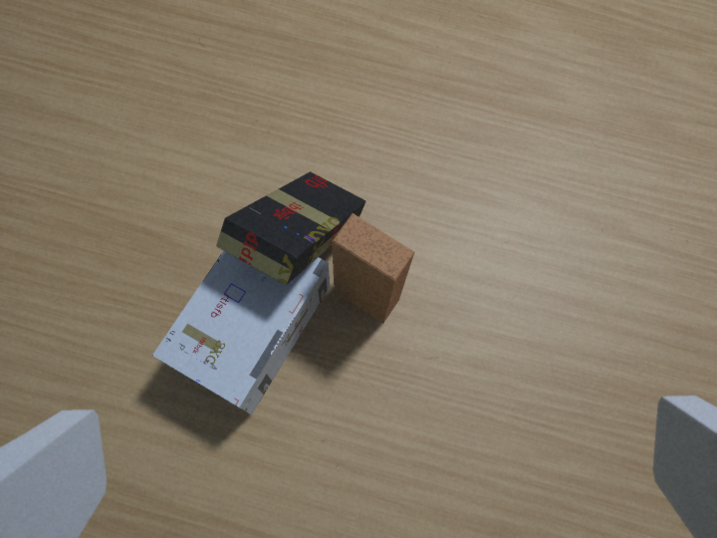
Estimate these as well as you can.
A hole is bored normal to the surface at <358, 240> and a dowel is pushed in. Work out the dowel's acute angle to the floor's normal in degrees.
approximately 0 degrees

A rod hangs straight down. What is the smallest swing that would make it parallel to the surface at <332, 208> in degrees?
approximately 45 degrees

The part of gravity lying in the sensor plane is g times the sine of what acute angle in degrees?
approximately 19 degrees

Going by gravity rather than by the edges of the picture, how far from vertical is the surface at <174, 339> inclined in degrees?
approximately 90 degrees

